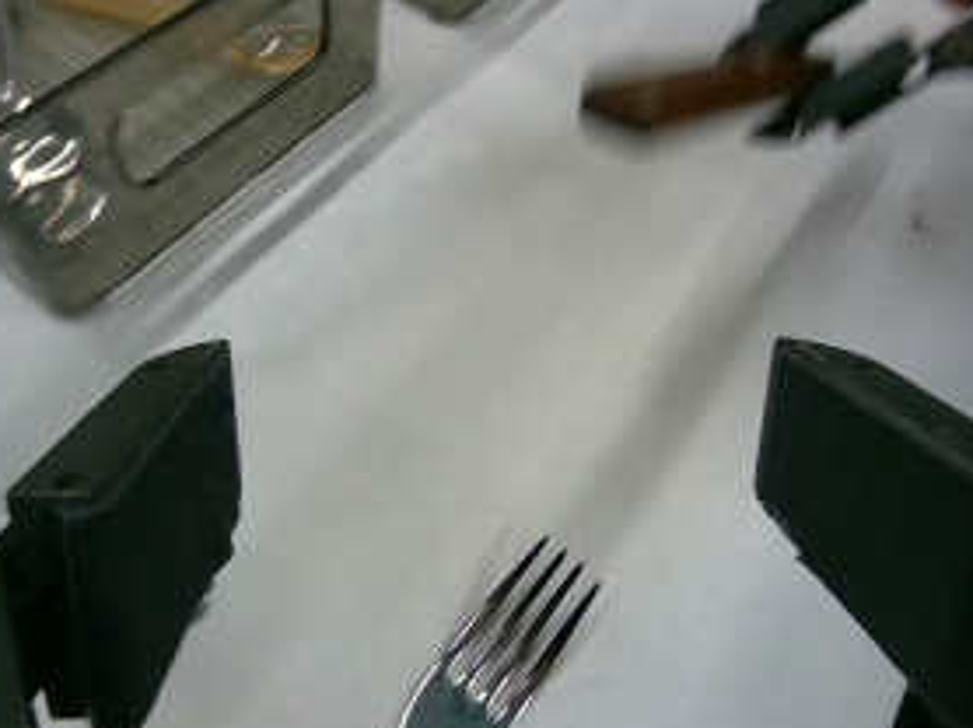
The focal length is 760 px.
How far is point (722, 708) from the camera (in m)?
0.190
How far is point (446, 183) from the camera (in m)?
0.272
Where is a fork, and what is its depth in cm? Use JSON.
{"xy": [481, 687], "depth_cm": 18.7}
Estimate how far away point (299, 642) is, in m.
0.190
